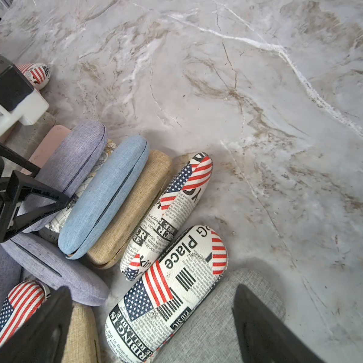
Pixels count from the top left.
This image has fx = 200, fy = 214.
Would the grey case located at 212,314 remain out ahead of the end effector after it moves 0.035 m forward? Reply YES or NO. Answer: YES.
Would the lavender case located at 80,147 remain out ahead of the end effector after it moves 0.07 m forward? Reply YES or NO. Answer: YES.
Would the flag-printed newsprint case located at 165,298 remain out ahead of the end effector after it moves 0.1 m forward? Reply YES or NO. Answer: NO.
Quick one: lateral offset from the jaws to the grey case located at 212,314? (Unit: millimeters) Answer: 57 mm right, more or less.
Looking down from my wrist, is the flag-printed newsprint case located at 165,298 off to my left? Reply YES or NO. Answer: NO.
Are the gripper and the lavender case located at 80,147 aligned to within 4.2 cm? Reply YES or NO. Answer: NO.
